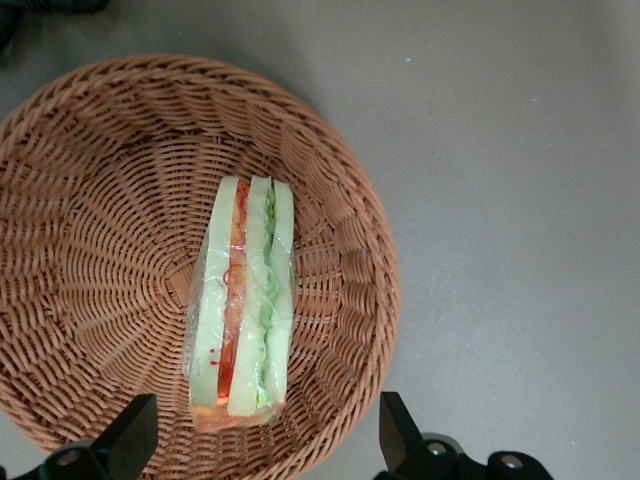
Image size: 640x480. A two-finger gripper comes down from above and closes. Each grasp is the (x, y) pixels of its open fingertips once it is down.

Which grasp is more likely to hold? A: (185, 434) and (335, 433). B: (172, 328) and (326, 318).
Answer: B

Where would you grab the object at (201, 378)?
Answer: [[167, 309], [333, 316]]

